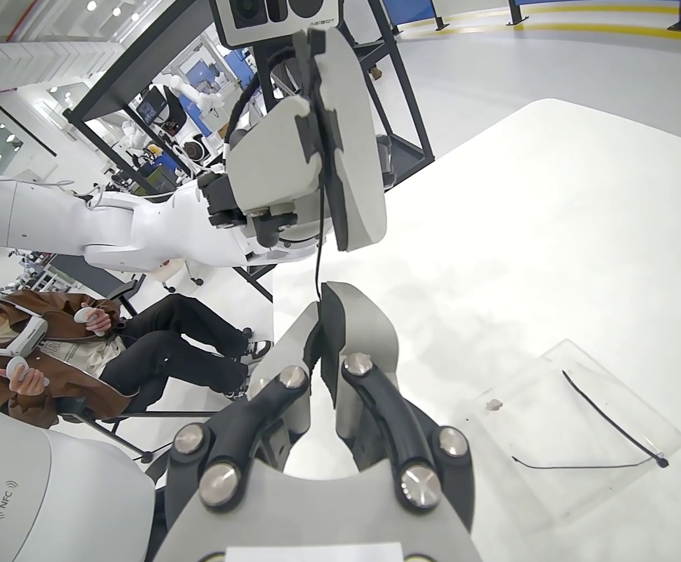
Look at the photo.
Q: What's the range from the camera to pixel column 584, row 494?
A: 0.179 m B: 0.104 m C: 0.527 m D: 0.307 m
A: A
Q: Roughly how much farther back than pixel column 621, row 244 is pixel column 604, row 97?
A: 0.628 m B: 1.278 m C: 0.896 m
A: C
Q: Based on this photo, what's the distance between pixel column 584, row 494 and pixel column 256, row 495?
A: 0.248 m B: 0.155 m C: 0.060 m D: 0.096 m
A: A
